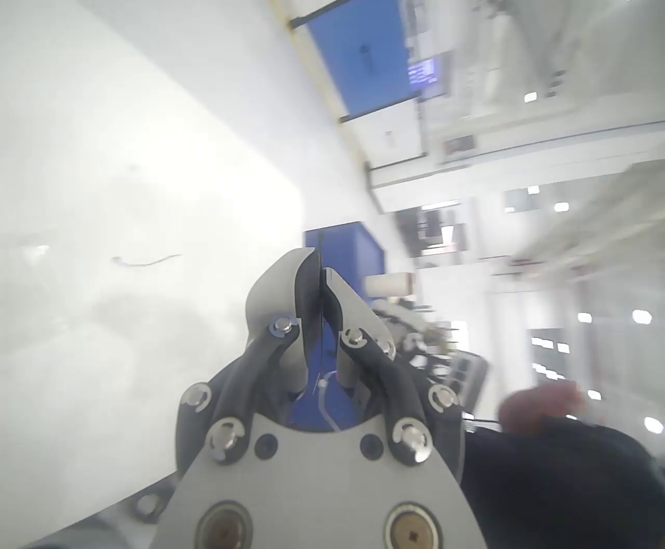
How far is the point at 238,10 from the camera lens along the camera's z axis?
1.717m

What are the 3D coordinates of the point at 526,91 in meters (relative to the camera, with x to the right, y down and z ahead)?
(3.578, -3.223, 4.030)

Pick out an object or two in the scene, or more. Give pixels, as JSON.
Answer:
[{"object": "curved strand", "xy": [138, 265]}, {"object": "thin black zip tie", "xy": [321, 313]}]

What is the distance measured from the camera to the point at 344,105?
11.083 ft

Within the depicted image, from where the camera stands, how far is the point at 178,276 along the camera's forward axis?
377 millimetres

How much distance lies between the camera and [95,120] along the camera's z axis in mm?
285

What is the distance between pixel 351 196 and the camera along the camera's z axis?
12.677 feet

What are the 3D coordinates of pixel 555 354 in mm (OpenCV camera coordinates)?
(5882, 2038, 5938)

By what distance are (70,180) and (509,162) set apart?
208.30 inches

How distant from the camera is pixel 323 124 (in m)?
3.045

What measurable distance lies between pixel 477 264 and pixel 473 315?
55.74 inches

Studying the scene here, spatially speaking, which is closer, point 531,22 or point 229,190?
point 229,190

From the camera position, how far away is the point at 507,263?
254.40 inches

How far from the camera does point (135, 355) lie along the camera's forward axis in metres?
0.307

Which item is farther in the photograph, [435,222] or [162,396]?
[435,222]

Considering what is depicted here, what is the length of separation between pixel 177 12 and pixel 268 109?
0.850m

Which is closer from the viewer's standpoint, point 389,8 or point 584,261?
point 389,8

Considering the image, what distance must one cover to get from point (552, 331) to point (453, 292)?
99.77 inches
